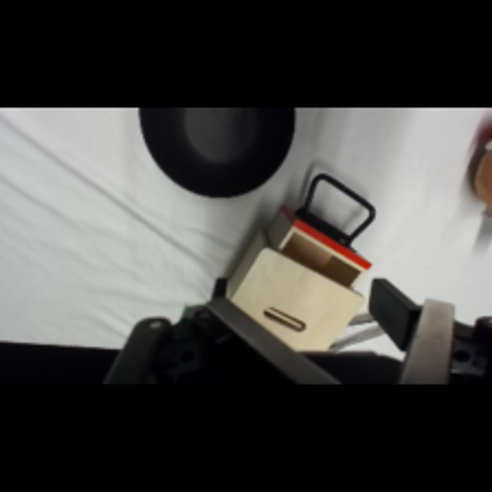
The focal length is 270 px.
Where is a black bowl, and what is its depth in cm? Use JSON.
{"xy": [218, 152], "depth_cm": 37.7}
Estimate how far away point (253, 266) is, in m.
0.33
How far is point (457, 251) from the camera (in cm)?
44.3
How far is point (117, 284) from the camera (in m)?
0.46
